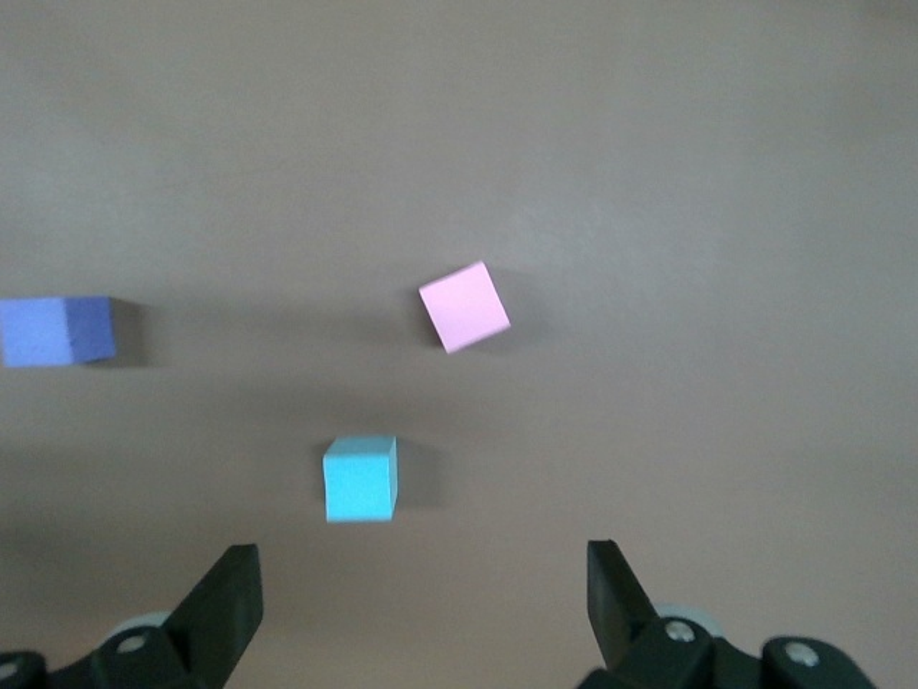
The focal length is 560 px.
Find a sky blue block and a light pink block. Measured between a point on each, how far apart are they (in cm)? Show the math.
Sky blue block: pixel (359, 465), depth ≈ 49.2 cm
Light pink block: pixel (464, 305), depth ≈ 48.4 cm
Difference in the image plane ≈ 16.9 cm
Depth difference = 49.2 − 48.4 = 0.8 cm
Total distance = √(difference in the image plane² + depth difference²) = √(16.9² + 0.8²) = 16.9 cm
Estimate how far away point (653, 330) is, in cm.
53.4
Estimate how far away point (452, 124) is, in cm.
51.6
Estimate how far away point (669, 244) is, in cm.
52.4
